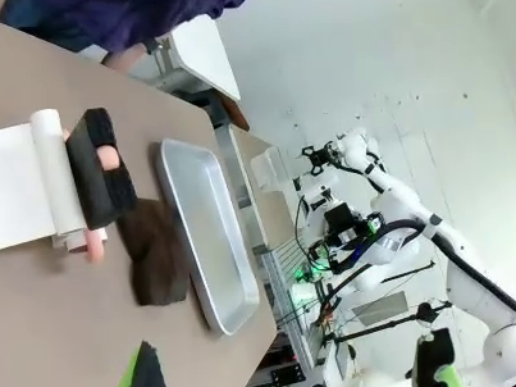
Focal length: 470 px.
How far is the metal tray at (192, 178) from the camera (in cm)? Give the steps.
Physical size ≈ 36.5 cm
Edge pixels: (180, 143), (240, 327)
Size in the image = √((240 - 180)² + (327 - 143)²) = 194 px
Distance from the camera = focal length × physical size / size in the image = 470 × 36.5 / 194 = 88.4 cm
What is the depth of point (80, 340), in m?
0.447
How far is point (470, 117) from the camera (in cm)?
361.5
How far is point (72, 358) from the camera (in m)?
0.424
